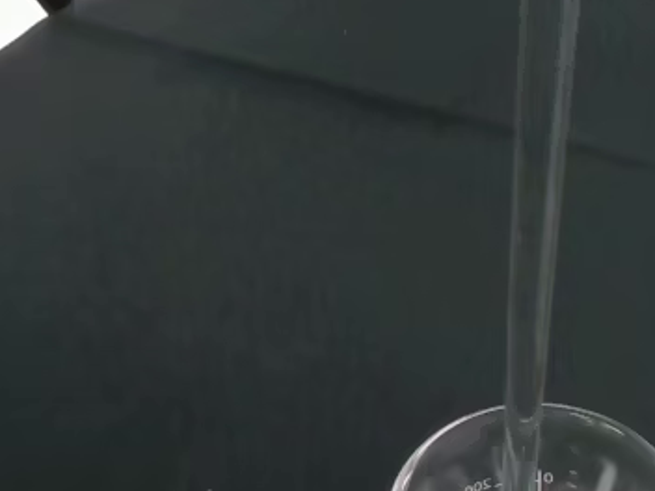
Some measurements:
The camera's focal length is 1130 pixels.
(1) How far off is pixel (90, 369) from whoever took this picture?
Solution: 434 millimeters
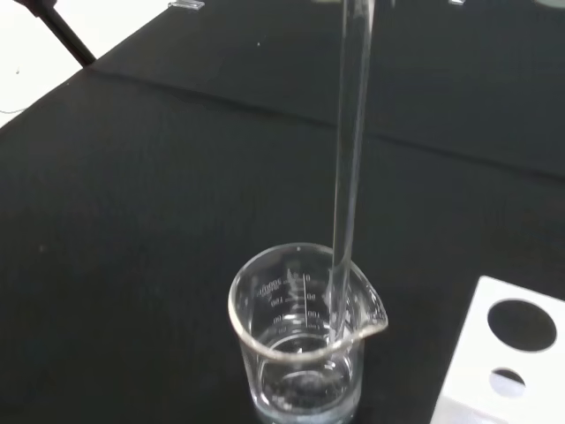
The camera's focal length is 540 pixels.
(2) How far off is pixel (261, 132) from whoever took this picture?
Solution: 516 millimeters
